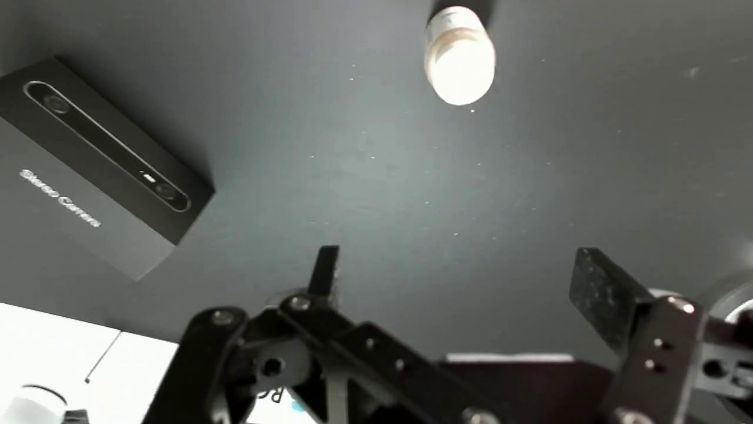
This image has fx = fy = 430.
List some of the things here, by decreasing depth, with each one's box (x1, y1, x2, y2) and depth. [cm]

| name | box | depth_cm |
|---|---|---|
| black stereo camera box | [0, 59, 213, 279] | 38.0 |
| white bottle | [424, 6, 496, 105] | 29.2 |

